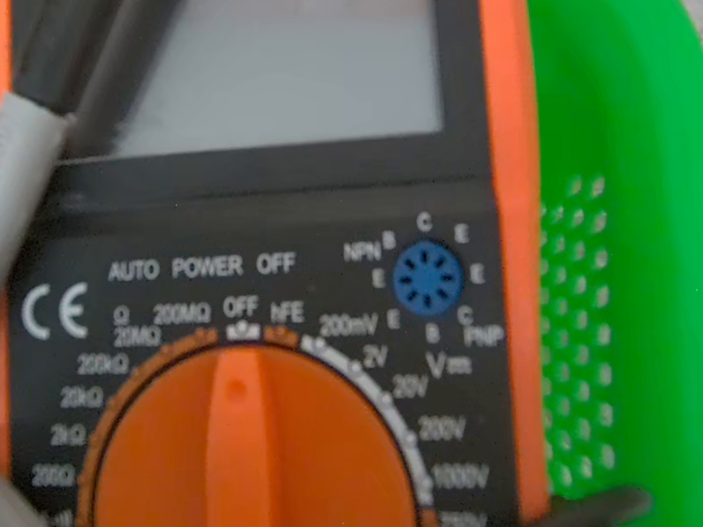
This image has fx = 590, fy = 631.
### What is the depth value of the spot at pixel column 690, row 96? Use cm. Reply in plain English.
Close to 11.9 centimeters.

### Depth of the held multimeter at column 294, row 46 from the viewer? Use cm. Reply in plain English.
Depth: 8.2 centimeters.

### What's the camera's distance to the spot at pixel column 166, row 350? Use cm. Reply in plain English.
7.4 centimeters or so.

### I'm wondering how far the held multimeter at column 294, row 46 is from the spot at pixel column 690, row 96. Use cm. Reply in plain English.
That's roughly 8.1 centimeters.

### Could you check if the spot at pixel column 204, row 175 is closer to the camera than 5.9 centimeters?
Nope

